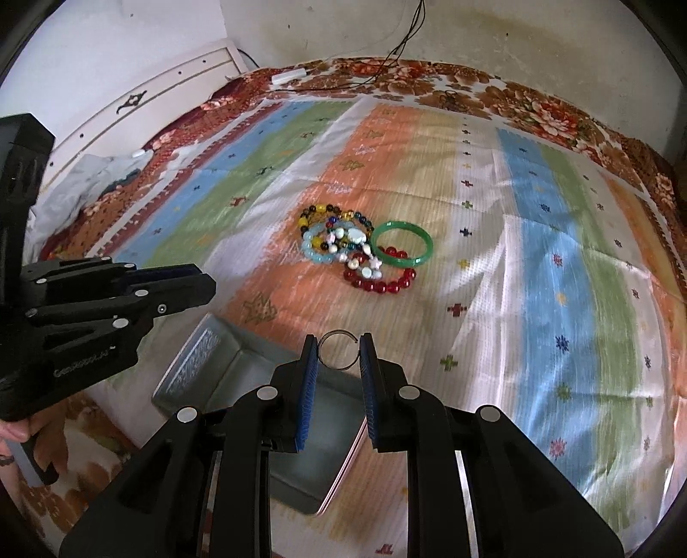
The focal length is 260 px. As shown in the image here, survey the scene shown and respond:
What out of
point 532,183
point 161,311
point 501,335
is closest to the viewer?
point 161,311

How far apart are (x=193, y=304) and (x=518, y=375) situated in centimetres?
26.9

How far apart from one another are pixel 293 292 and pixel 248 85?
1.032m

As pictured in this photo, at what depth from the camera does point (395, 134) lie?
0.475 meters

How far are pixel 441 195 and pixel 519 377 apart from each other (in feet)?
0.868

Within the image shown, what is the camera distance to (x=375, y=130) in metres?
0.491

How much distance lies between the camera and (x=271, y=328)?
0.828 ft

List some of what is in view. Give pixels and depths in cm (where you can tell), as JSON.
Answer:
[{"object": "red bead bracelet", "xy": [381, 285]}, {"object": "green bangle", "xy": [402, 243]}, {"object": "gray metal tray", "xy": [323, 436], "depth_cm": 18.7}, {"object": "thin wire ring", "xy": [338, 350]}]

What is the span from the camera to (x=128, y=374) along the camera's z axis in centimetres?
21.7

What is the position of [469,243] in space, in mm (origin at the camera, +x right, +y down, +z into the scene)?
(155, -46, 293)

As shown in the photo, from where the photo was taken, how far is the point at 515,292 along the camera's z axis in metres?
0.250

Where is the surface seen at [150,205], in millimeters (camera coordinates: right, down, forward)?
(-398, -157, 423)

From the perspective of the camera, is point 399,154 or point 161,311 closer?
point 161,311

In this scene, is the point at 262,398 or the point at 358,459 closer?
the point at 262,398

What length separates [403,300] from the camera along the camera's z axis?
26.2 centimetres

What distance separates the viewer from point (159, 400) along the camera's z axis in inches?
5.70

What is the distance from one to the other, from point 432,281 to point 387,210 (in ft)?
0.401

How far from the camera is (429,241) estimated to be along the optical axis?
0.297 metres
